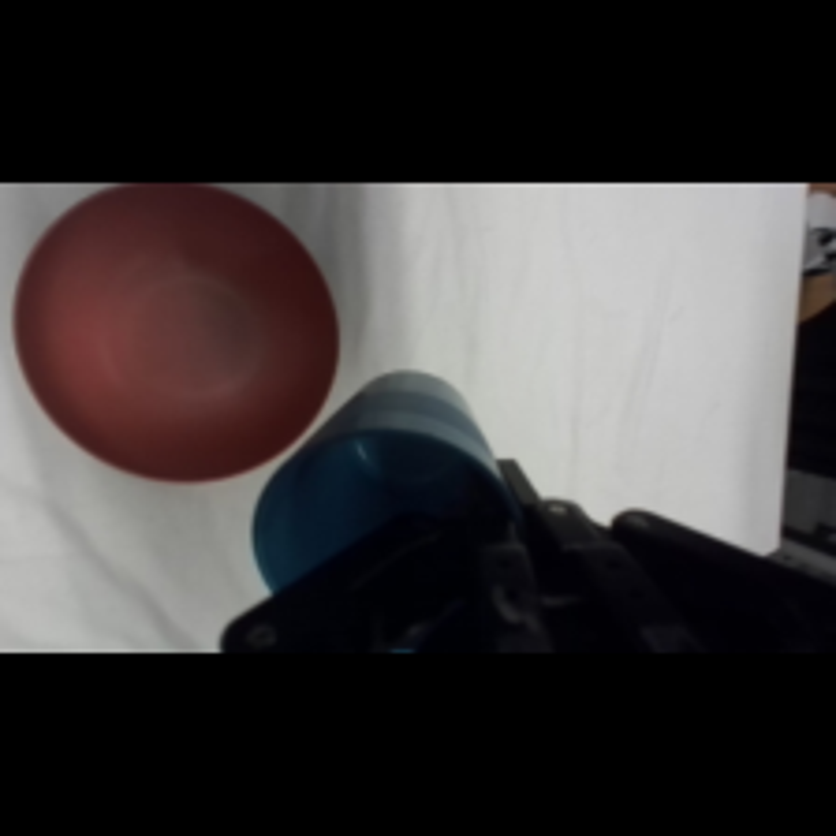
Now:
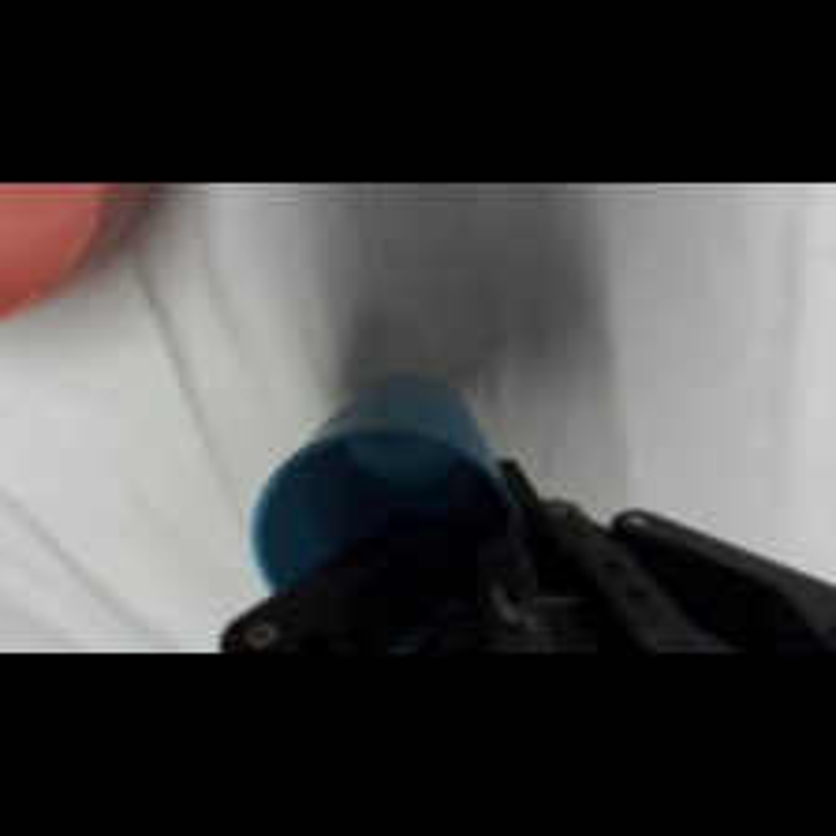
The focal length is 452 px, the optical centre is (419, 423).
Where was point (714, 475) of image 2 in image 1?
hidden
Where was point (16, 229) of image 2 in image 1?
[193, 402]
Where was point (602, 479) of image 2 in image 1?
hidden
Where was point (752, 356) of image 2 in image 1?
[562, 468]
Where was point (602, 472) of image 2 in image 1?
hidden
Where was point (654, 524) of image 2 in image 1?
on the gripper
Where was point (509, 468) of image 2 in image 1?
on the gripper
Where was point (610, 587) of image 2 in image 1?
on the gripper
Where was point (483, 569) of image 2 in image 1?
on the gripper
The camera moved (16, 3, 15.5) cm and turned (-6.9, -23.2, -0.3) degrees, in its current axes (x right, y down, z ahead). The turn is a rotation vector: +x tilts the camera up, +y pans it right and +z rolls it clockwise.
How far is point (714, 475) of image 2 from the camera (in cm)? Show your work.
Same point in image 1: hidden, so can't triangulate
Estimated depth: about 24.7 cm
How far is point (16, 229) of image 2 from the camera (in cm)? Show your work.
Same point in image 1: (193, 402)
Lens distortion: small
Corrected for the turn = (193, 402) rotated by (6.9, 23.2, 0.3) degrees = (391, 351)
Disparity in x = 391 - 16 = 375 px
Pixels from centre = 391 - 419 = -28 px
Depth = (focal length * move right - pixels from centre * move ahead) / disparity = (452 * 16 - (-28) * 15.5) / 375 = (7232 - (-434)) / 375 = 7666 / 375 = 20.4 cm
